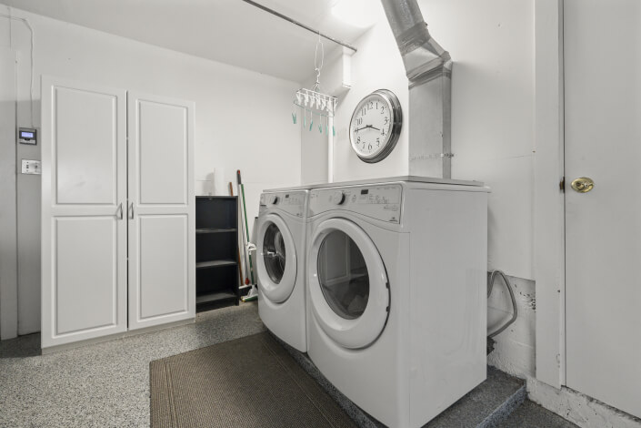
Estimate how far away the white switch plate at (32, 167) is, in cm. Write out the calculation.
Endpoints: (21, 167), (41, 167)
Physical span ≈ 15.7 cm
Span in the image = 41 - 21 = 20 px
Focal length ≈ 280 px
Depth = focal length * physical span / span in the image = 280 * 15.7 / 20 = 219.8 cm
